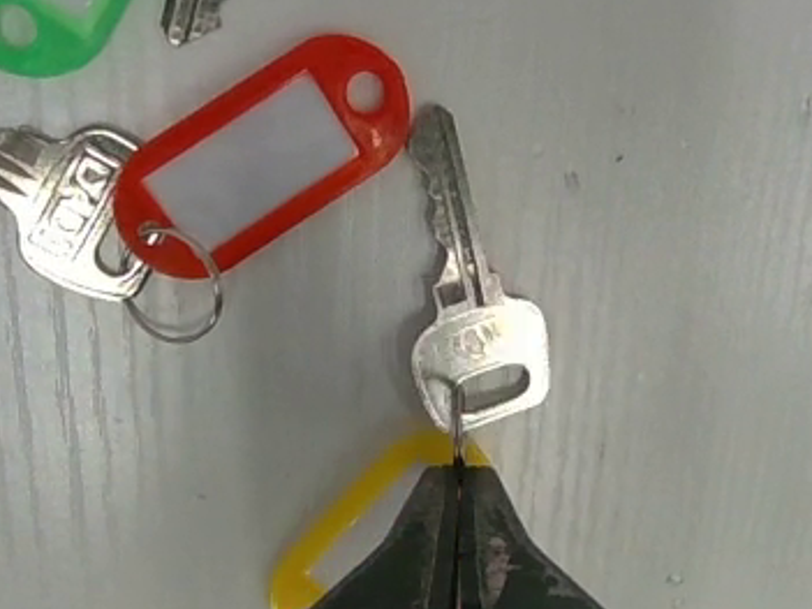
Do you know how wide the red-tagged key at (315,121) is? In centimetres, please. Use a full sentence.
The true width of the red-tagged key at (315,121) is 2.1 cm.

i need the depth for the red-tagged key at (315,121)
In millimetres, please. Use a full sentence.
The red-tagged key at (315,121) appears at a camera distance of 137 mm.

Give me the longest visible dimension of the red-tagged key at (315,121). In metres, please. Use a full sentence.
End to end, the red-tagged key at (315,121) spans about 0.049 m.

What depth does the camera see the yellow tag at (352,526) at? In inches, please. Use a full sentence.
The distance between the lens and the yellow tag at (352,526) is 6.2 in.

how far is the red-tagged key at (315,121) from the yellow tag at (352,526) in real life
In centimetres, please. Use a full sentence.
The red-tagged key at (315,121) lies at a distance from the yellow tag at (352,526) of about 6.8 cm.

